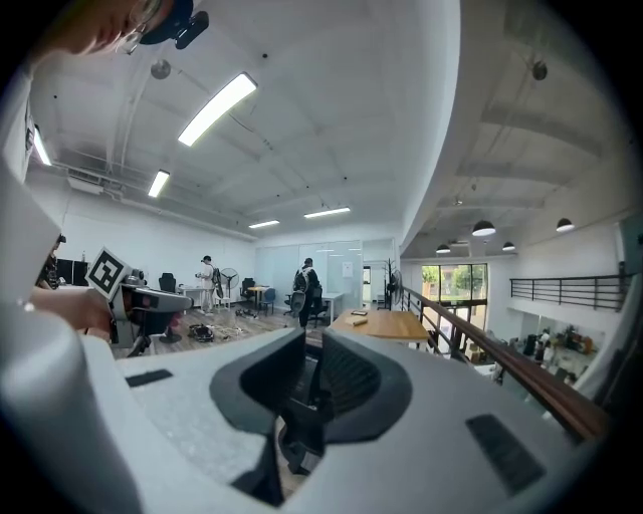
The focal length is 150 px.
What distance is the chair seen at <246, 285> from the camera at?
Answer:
About 17.9 ft
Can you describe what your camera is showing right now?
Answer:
It shows a bright, white-walled open workspace on an upper level, with people, tables and chairs in the background, a railing on the right, and gripper parts up close.
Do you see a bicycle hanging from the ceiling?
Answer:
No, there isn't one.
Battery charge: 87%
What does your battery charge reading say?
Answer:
My battery charge is at 87%.
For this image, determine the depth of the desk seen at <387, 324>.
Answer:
About 5.2 ft
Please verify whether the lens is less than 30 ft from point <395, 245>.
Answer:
Yes
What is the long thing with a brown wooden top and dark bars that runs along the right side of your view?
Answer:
It is a railing with a wooden handrail.
